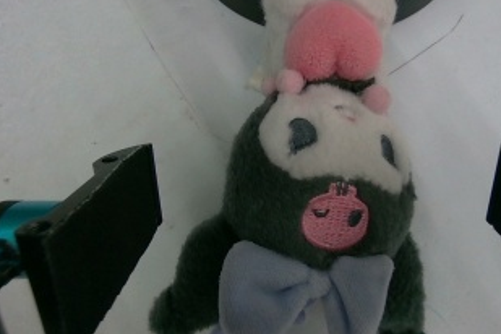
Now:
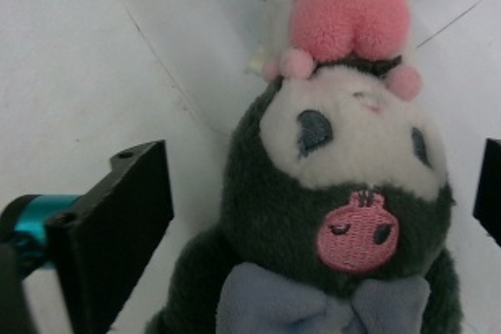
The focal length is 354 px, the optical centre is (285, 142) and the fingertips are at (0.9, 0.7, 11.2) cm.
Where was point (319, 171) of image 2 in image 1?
[305, 166]
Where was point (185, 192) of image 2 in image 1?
[189, 189]
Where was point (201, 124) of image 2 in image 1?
[205, 131]
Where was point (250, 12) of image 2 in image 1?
[251, 36]
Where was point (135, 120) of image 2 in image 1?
[146, 127]
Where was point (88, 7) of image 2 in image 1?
[108, 27]
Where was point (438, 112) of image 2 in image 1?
[412, 125]
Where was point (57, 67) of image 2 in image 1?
[79, 78]
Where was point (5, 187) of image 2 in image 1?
[28, 182]
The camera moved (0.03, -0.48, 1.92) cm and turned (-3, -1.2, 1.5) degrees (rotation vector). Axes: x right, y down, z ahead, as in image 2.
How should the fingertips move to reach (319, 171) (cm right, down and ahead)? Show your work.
Match in image 1: (305, 166)
Lens distortion: small
Corrected for the turn = (305, 166) rotated by (3, 1.2, -1.5) degrees = (313, 147)
Parallax in y = 147 - 171 = -24 px
Pixels from centre = 147 - 142 = 5 px
Depth = (focal length * move down - pixels from centre * move ahead) / parallax = (354 * (-0.48) - 5 * 1.92) / (-24) = (-169.92 - 9.6) / (-24) = -179.52 / (-24) = 7.5 cm
Right of the camera = (x - centre x) * depth / focal length = (319 - 285) * 7.5 / 354 = 0.7 cm
Down from the camera = (y - centre y) * depth / focal length = (171 - 142) * 7.5 / 354 = 0.6 cm
Offset = (right, down, depth) - fingertips = (0.7, 0.6, 7.5) - (0.9, 0.7, 11.2) = (-0.2, -0.1, -3.7) cm
Between the fingers? maybe
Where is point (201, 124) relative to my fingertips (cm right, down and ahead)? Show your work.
Match in image 1: (205, 131)
Lens distortion: small
Corrected for the turn = (205, 131) rotated by (3, 1.2, -1.5) degrees = (212, 114)
Parallax in x = 212 - 201 = 11 px
Pixels from centre = 212 - 285 = -73 px
Depth = (focal length * move right - pixels from centre * move ahead) / parallax = (354 * 0.03 - (-73) * 1.92) / 11 = (10.62 - (-140.16)) / 11 = 150.78 / 11 = 13.7 cm
Right of the camera = (x - centre x) * depth / focal length = (201 - 285) * 13.7 / 354 = -3.3 cm
Down from the camera = (y - centre y) * depth / focal length = (124 - 142) * 13.7 / 354 = -0.7 cm
Offset = (right, down, depth) - fingertips = (-3.3, -0.7, 13.7) - (0.9, 0.7, 11.2) = (-4.2, -1.4, 2.5) cm
Between the fingers? no
